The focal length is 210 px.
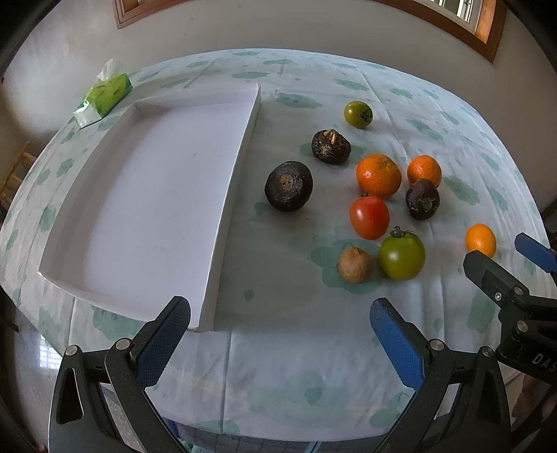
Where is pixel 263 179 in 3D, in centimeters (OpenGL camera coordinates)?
(-1.4, 5.2, -19.1)

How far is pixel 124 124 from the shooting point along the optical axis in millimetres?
230

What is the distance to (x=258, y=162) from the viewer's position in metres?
0.20

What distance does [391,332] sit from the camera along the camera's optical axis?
7.8cm

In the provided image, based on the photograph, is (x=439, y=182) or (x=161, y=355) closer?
(x=161, y=355)

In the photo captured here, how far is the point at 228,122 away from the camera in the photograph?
23.1cm

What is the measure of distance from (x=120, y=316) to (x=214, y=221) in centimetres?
11.5

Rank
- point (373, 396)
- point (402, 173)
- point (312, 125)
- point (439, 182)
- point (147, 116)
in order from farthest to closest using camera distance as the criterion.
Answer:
point (147, 116) > point (312, 125) > point (402, 173) > point (439, 182) > point (373, 396)

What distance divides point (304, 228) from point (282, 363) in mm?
101

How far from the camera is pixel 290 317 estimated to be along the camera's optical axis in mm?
138

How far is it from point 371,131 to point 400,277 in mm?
195

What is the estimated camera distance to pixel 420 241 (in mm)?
130

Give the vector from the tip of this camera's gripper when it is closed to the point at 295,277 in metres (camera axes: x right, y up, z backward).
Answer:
(0.012, 0.005, -0.020)

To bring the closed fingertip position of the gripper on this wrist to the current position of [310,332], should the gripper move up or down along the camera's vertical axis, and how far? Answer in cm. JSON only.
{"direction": "down", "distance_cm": 3.0}

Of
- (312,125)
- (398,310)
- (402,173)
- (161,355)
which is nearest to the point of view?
(161,355)

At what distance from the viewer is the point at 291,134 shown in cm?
22.2

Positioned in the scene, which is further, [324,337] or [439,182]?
[439,182]

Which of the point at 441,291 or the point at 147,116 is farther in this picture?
the point at 147,116

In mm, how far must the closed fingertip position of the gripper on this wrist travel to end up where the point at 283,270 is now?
24

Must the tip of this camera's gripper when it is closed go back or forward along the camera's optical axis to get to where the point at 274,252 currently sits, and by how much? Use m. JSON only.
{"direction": "forward", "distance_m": 0.028}

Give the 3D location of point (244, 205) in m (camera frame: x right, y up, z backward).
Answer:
(-0.029, 0.025, -0.177)

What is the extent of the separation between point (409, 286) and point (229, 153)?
0.21 meters

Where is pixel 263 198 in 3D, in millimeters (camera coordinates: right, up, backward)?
(-13, 32, -181)

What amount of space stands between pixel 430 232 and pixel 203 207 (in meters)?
0.21

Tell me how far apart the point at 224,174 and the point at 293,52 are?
1.541 ft

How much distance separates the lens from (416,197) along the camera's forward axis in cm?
16.3

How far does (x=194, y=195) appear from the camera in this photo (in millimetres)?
180
